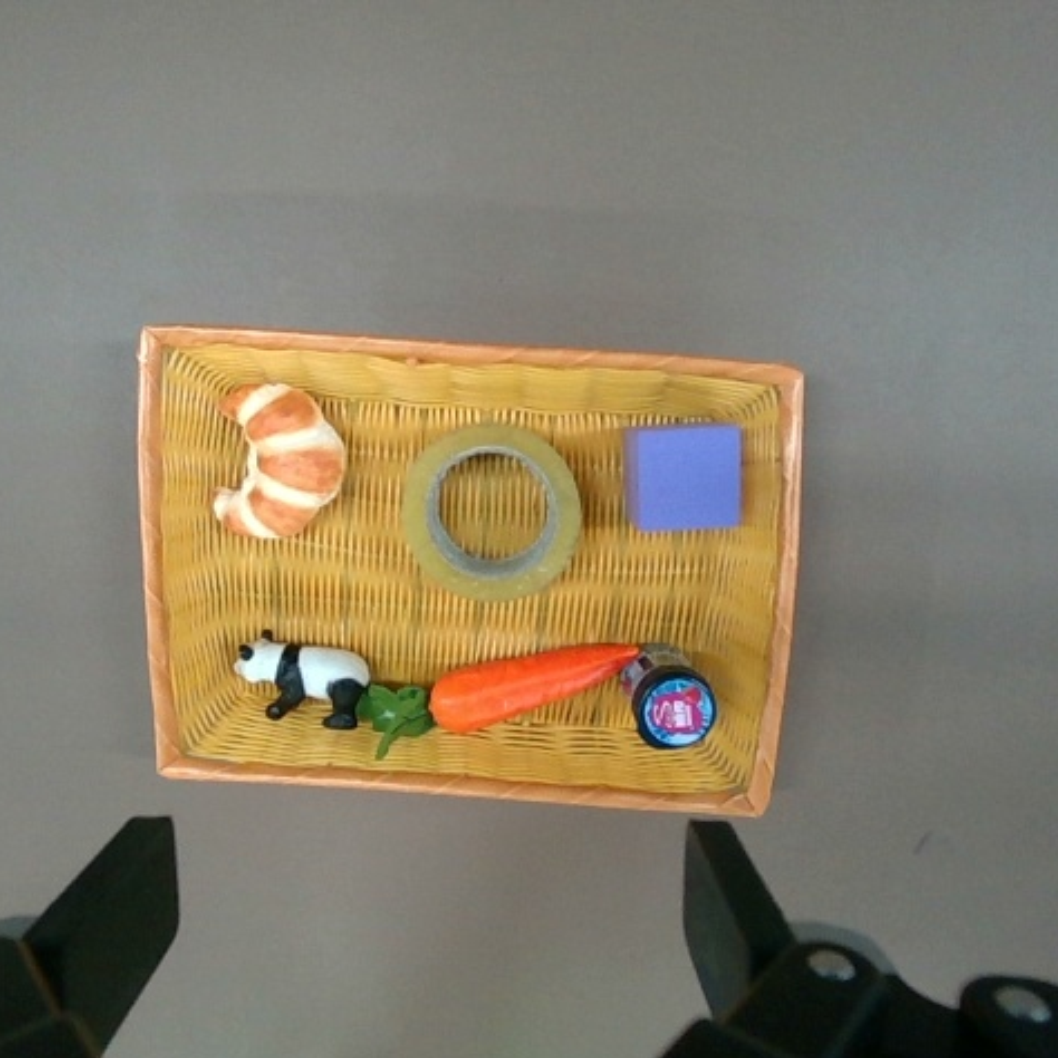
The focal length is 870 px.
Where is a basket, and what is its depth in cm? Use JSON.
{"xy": [340, 585], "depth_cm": 59.3}
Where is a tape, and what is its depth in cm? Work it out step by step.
Position in the image: (481, 579)
Edges: (402, 512), (579, 512)
Size in the image = 579 - 402 = 177 px
Physical size ≈ 10.9 cm
Depth = focal length · physical size / size in the image = 870 · 10.9 / 177 = 53.6 cm
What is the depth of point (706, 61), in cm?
53.9
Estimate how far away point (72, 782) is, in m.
0.624
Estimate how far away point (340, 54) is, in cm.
54.1
